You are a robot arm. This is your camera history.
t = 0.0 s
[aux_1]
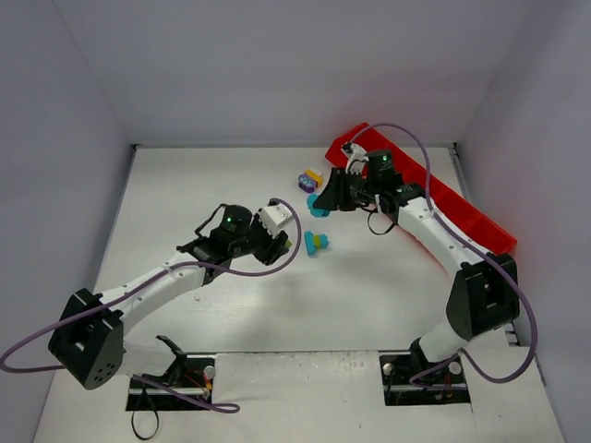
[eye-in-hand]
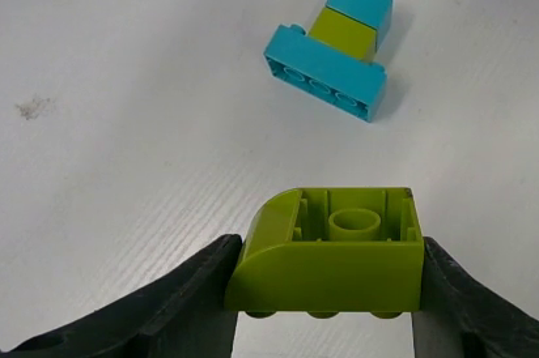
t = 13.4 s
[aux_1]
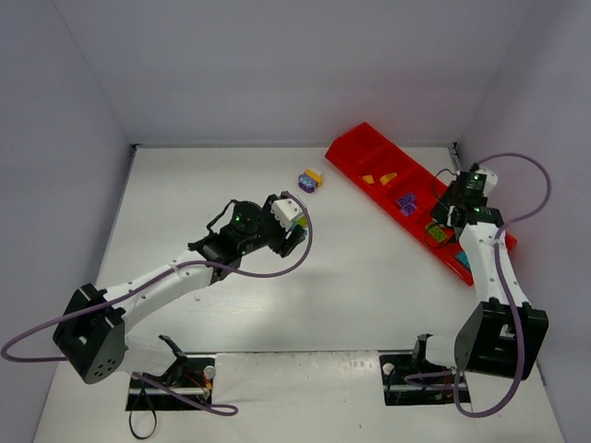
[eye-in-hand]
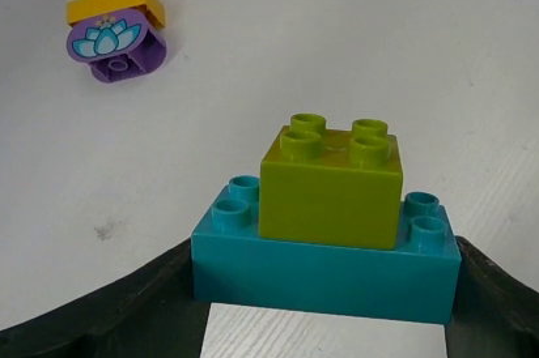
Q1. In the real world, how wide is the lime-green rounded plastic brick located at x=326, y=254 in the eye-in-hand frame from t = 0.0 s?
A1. 0.042 metres

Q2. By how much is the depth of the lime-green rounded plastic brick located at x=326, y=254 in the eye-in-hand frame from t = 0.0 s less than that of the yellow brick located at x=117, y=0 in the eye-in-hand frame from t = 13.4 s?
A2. 0.259 metres

